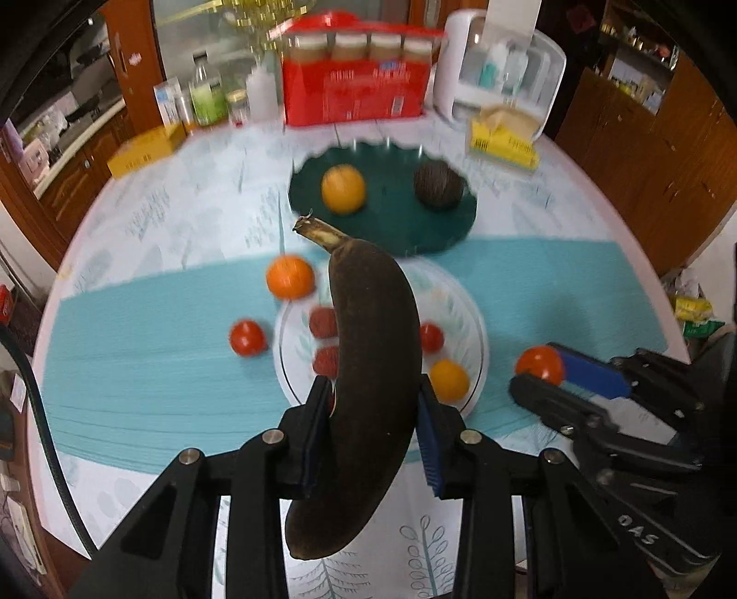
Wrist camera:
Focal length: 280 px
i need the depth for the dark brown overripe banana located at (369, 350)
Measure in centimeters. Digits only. 11.2
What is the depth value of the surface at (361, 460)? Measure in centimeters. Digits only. 9.6
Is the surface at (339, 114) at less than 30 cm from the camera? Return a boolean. False
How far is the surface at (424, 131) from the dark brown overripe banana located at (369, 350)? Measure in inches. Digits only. 20.8
